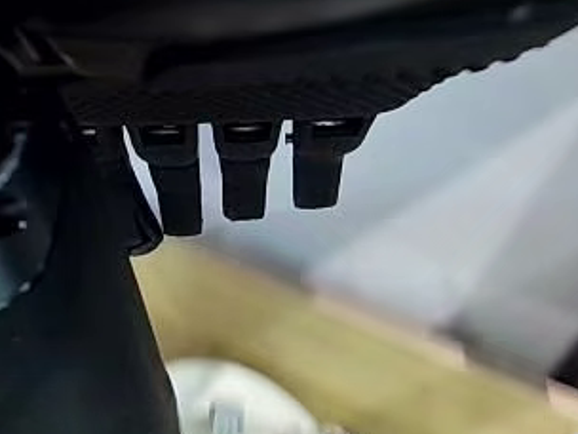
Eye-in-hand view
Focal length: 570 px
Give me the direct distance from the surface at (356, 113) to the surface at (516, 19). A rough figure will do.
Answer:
24 millimeters
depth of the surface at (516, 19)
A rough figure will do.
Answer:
58 millimeters
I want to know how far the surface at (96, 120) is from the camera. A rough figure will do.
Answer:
70 millimeters
